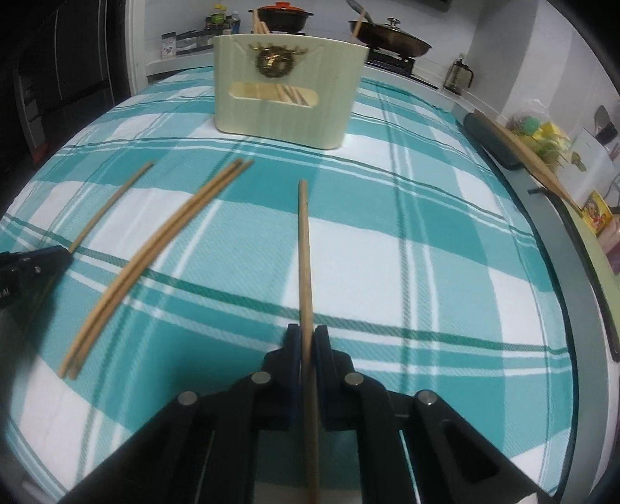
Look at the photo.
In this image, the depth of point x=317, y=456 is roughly 9.0 centimetres.
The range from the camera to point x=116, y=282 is 11.7 centimetres.
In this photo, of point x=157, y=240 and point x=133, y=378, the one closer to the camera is point x=133, y=378.
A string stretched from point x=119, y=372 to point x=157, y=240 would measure 9.1 centimetres.
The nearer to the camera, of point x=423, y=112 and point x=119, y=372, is point x=119, y=372.
